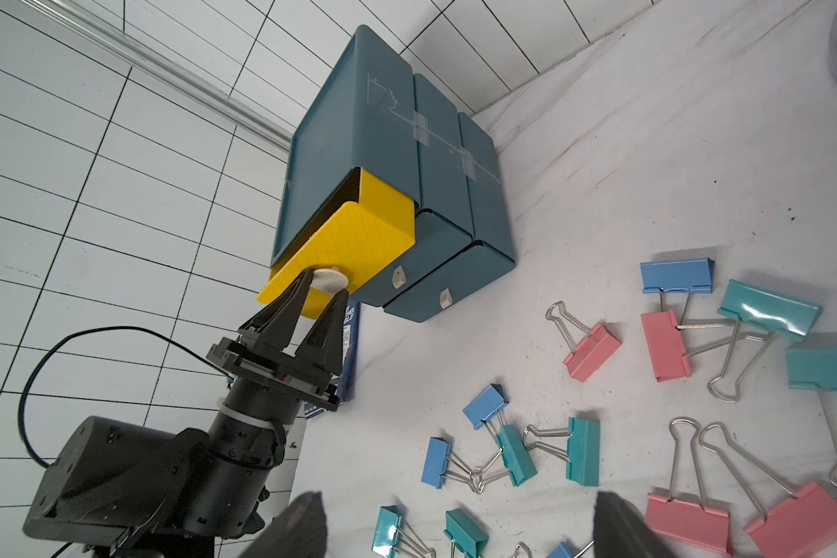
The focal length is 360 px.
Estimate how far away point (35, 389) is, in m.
0.523
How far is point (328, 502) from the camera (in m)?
0.612
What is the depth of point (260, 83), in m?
0.650
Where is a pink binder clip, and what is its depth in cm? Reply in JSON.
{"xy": [792, 530], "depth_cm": 21.5}
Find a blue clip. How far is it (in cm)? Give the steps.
Position in the image: (487, 403)
Edge pixels: (469, 420), (500, 392)
Span in pixels = sqrt((500 - 469)^2 + (420 - 392)^2) = 42 px
Real span ≈ 4.9 cm
Depth = focal length * real span / span in pixels = 360 * 4.9 / 42 = 42.0 cm
